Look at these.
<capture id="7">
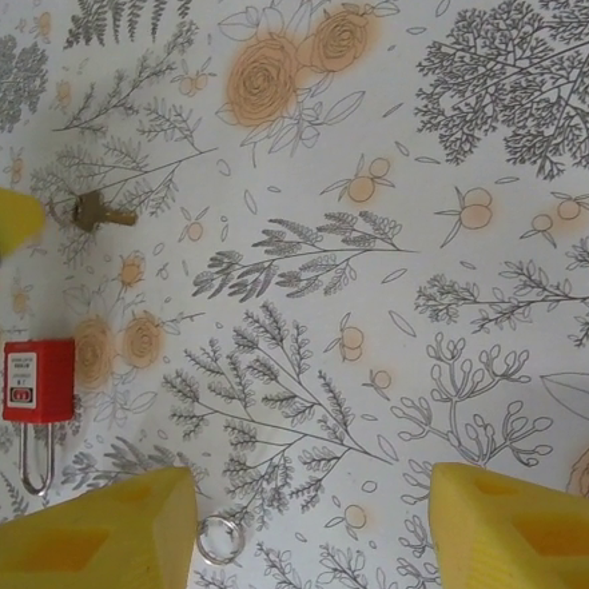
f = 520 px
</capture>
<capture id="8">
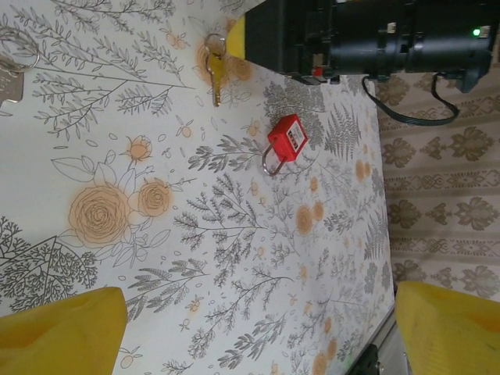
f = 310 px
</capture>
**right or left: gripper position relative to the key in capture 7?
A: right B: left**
A

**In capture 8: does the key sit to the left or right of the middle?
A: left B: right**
A

